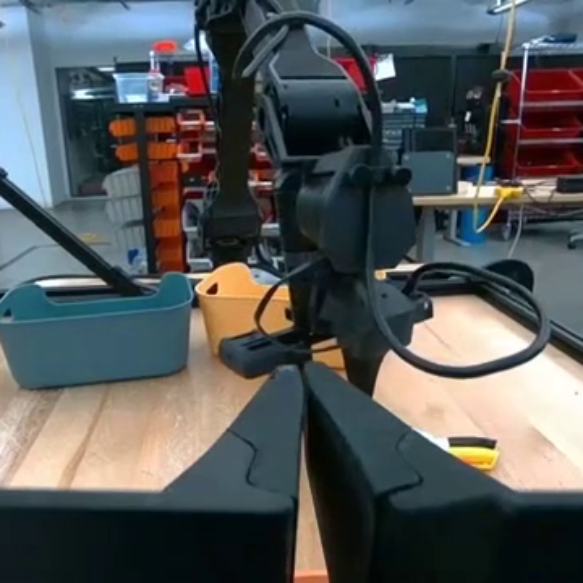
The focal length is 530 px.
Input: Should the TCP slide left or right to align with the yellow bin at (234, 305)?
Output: left
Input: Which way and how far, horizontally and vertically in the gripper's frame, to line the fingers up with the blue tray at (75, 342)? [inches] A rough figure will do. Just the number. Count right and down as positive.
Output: -7, 7
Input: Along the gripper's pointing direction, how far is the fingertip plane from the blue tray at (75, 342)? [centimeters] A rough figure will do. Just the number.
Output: 37
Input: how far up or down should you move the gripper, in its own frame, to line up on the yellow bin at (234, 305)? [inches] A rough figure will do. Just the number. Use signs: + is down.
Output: 6
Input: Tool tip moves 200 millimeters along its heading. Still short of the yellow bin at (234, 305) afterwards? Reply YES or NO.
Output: YES.
